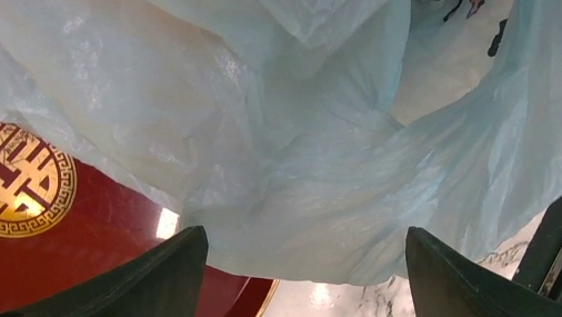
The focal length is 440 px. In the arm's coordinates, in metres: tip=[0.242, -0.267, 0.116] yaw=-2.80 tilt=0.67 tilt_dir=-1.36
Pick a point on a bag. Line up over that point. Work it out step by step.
Bag: at (227, 59)
Spot straight below the gripper: (303, 232)
Gap right in the image ≈ -0.022 m
Gap up in the image ≈ 0.058 m
Image right, in the arm's axes = (cos(yaw), sin(yaw)) = (cos(-2.80), sin(-2.80)) = (-0.942, -0.335)
Image up, in the arm's axes = (-sin(yaw), cos(yaw)) = (0.335, -0.942)
Move = gap right * image right + gap up * image up = -0.022 * (-0.942, -0.335) + 0.058 * (0.335, -0.942) = (0.040, -0.047) m
Target = tip + move = (0.242, -0.267) + (0.040, -0.047) = (0.282, -0.314) m
Length of the move = sqrt(0.040^2 + (-0.047)^2) = 0.062 m
Already lined up (within 0.02 m)? 0.062 >= 0.02, so no
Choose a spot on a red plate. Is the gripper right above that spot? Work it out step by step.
Red plate: at (49, 224)
Spot straight below the gripper: (303, 232)
Gap right in the image ≈ -0.134 m
Gap up in the image ≈ -0.021 m
Image right, in the arm's axes = (cos(yaw), sin(yaw)) = (cos(-2.80), sin(-2.80)) = (-0.942, -0.335)
Image up, in the arm's axes = (-sin(yaw), cos(yaw)) = (0.335, -0.942)
Move = gap right * image right + gap up * image up = -0.134 * (-0.942, -0.335) + (-0.021) * (0.335, -0.942) = (0.119, 0.065) m
Target = tip + move = (0.242, -0.267) + (0.119, 0.065) = (0.361, -0.202) m
Length of the move = sqrt(0.119^2 + 0.065^2) = 0.136 m
Lined up (within 0.02 m)? 0.136 >= 0.02, so no
